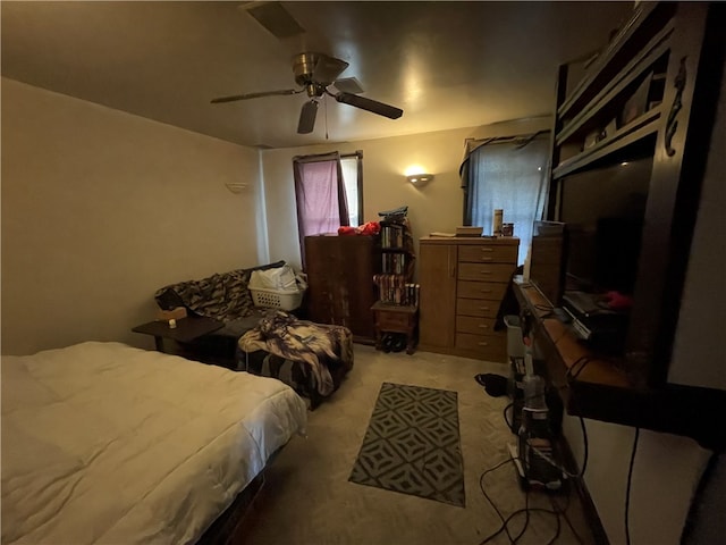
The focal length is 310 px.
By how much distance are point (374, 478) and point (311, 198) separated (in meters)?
3.17

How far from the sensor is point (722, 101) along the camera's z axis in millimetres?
600

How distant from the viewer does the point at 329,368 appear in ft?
8.07

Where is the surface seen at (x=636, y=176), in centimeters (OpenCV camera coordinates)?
(83, -29, 93)

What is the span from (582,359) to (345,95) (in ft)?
5.51

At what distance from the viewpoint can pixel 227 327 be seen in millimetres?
2826

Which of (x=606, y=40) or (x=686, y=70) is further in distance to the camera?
(x=606, y=40)

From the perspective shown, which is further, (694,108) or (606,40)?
(606,40)

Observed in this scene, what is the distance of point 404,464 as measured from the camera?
1.78 meters

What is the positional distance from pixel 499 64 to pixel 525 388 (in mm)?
1939

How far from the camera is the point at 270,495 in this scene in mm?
1619

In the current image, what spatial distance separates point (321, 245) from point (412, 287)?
1104mm

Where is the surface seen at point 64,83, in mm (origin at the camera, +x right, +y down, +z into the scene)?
(-2009, -1269, 2064)

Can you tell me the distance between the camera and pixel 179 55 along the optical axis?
171cm

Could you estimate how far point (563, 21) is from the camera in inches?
57.6

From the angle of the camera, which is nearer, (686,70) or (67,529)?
(686,70)

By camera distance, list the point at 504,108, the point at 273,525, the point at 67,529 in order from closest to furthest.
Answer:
the point at 67,529 → the point at 273,525 → the point at 504,108

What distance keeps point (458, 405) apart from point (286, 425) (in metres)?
1.38

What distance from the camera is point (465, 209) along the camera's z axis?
336cm

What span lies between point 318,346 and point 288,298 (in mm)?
1166

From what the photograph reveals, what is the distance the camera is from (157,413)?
1.31 metres

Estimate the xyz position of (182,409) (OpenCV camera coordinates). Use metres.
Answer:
(-0.79, 0.60, 1.34)

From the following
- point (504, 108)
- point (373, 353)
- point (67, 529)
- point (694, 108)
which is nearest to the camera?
point (694, 108)
